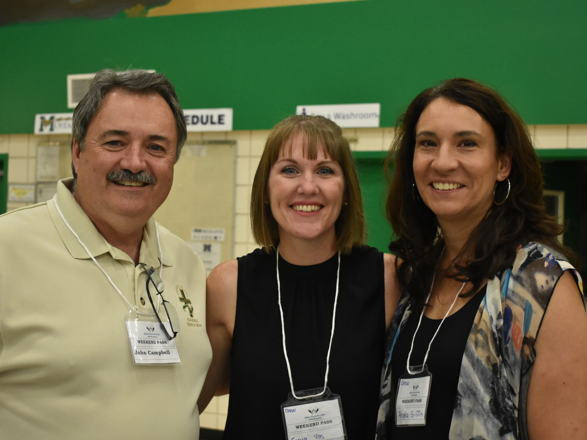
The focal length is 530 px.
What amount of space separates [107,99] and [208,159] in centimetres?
270

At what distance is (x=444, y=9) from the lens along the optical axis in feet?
12.4

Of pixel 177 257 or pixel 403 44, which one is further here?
pixel 403 44

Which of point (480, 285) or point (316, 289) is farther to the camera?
point (316, 289)

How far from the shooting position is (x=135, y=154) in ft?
5.49

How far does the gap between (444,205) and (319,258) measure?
532mm

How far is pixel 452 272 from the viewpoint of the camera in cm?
179

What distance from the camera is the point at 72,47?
468 centimetres

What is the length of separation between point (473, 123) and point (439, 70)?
2.27 meters

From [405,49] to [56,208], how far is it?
116 inches

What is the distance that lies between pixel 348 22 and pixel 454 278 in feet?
9.22

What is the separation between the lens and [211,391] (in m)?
2.10

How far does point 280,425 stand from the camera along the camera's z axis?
1.82m

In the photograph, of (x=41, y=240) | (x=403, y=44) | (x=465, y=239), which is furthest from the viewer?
(x=403, y=44)

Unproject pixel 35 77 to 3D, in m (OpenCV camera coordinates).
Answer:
(-2.31, -1.28, 4.76)

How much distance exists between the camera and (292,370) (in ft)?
6.02

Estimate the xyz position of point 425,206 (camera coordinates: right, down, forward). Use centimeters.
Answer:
(51, -5, 204)

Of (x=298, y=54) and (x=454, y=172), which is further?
(x=298, y=54)

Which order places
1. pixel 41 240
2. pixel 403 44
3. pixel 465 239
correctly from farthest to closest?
pixel 403 44
pixel 465 239
pixel 41 240

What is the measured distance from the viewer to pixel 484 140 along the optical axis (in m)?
1.72

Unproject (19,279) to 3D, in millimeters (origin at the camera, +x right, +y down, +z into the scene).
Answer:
(-751, 164, 1456)

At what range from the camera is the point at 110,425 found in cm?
149

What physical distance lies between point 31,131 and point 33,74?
0.52m
